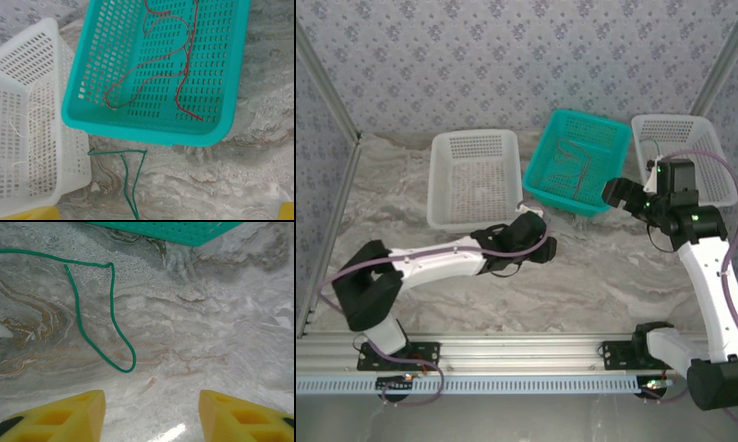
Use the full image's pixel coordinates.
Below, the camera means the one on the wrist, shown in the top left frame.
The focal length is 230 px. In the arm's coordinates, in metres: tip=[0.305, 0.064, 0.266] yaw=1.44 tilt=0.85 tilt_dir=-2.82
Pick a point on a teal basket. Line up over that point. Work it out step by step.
Teal basket: pixel (147, 133)
Going straight down, the gripper lands at: (253, 202)
Gap right in the picture ≈ -0.097 m
Gap up in the picture ≈ 0.082 m
Picture right, in the arm's axes = (cos(yaw), sin(yaw)) = (cos(1.44), sin(1.44)) = (0.130, 0.991)
Picture up, in the arm's axes = (-sin(yaw), cos(yaw)) = (-0.991, 0.130)
Move = gap right * picture right + gap up * picture up = -0.097 * (0.130, 0.991) + 0.082 * (-0.991, 0.130) = (-0.094, -0.085) m
Goal = tip + move = (0.305, 0.064) + (-0.094, -0.085) = (0.211, -0.021) m
Distance to move = sqrt((-0.094)^2 + (-0.085)^2) = 0.127 m
Lined up before the move (within 0.02 m)? 0.127 >= 0.02, so no
